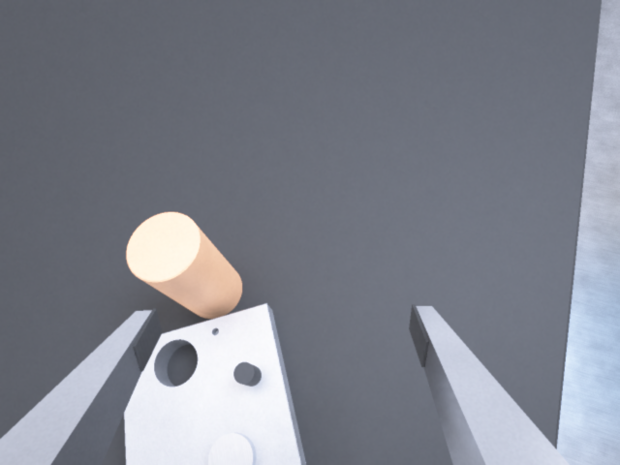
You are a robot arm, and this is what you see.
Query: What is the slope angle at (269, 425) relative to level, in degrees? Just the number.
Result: 0
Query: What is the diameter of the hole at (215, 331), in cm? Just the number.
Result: 0.4
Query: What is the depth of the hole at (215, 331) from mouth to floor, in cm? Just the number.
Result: 0.6
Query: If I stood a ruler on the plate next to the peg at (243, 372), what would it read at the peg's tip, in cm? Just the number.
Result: 1.7
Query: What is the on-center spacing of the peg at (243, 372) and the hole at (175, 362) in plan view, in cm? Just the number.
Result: 4.6
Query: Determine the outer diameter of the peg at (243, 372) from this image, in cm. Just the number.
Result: 1.1
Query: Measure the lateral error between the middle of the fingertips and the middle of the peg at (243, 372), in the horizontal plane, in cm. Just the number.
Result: 3.7
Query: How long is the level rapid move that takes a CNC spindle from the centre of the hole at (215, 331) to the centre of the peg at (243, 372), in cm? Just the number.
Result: 3.4
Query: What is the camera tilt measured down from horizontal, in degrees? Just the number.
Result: 64
